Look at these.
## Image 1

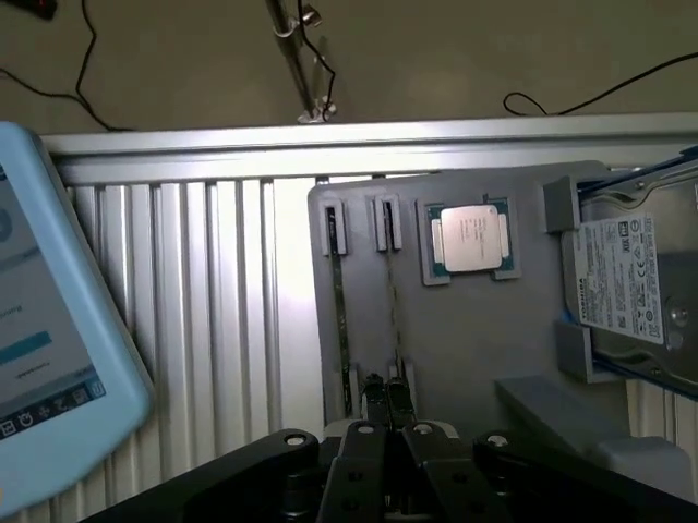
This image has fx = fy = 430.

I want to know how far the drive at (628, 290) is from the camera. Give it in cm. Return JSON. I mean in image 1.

{"answer_cm": 21.4}

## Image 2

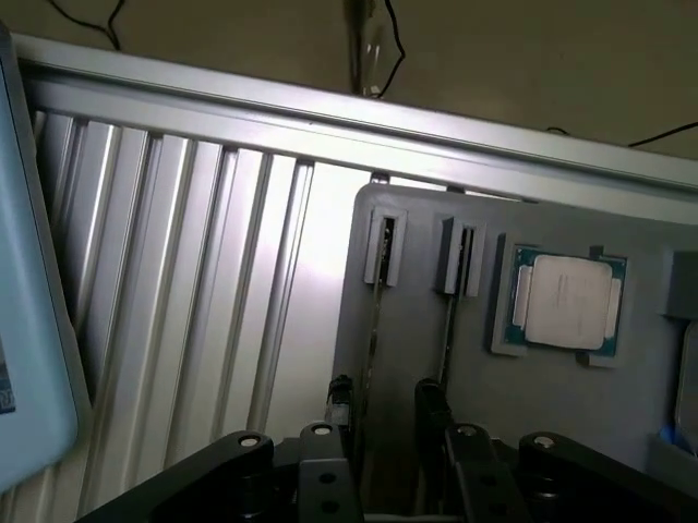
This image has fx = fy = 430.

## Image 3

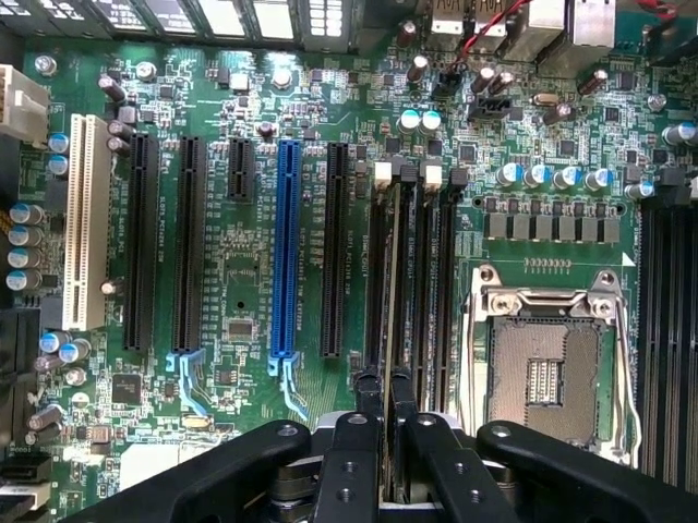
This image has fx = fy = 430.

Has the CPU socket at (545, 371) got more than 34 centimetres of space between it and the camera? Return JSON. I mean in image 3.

{"answer": false}

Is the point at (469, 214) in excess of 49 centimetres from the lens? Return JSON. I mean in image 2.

{"answer": false}

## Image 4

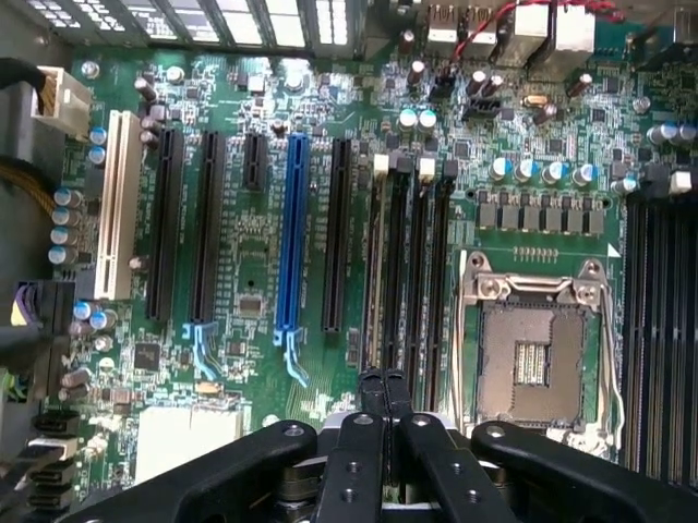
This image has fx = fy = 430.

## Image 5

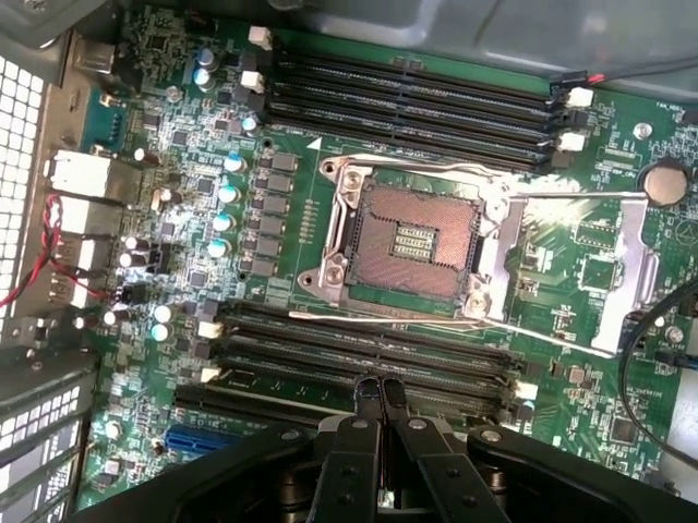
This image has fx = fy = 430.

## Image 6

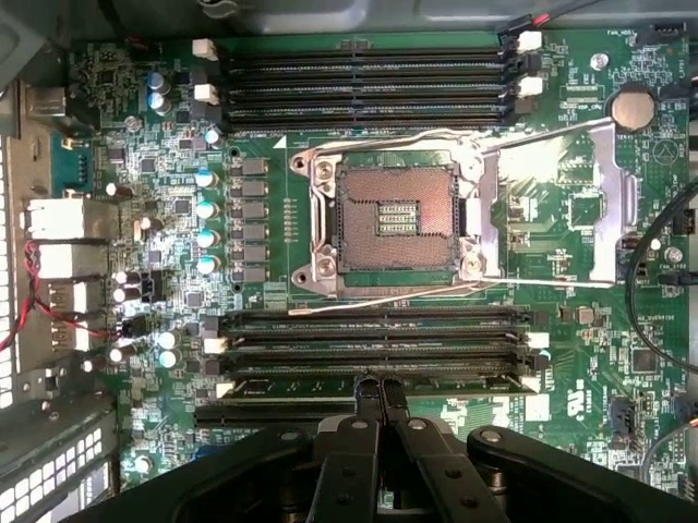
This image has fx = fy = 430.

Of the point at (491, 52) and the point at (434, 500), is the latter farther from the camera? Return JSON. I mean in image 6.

{"answer": false}

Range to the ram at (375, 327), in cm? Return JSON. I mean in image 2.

{"answer_cm": 21.1}

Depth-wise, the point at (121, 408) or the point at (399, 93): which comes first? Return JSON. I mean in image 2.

{"answer": "point at (121, 408)"}

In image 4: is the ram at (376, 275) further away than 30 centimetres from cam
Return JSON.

{"answer": false}

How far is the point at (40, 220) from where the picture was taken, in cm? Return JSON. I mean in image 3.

{"answer_cm": 17.9}

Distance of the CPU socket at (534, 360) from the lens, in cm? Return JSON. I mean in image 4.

{"answer_cm": 20.2}

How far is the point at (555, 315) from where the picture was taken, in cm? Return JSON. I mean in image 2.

{"answer_cm": 19.8}

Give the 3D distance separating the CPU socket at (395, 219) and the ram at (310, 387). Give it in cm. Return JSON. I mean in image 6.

{"answer_cm": 9.1}

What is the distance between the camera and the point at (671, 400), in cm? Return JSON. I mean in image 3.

{"answer_cm": 19.2}

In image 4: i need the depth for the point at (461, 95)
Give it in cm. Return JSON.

{"answer_cm": 20.9}

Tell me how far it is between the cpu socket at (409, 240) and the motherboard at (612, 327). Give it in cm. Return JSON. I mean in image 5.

{"answer_cm": 9.3}

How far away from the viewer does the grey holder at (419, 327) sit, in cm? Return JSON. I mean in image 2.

{"answer_cm": 21.2}

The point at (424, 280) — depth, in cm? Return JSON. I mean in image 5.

{"answer_cm": 20.8}

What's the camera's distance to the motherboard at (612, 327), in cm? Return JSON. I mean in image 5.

{"answer_cm": 15.2}

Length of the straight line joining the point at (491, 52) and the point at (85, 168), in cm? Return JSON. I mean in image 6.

{"answer_cm": 20.4}

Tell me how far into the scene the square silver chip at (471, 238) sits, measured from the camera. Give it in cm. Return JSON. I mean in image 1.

{"answer_cm": 27.7}

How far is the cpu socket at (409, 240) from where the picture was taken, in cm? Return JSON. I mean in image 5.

{"answer_cm": 20.9}

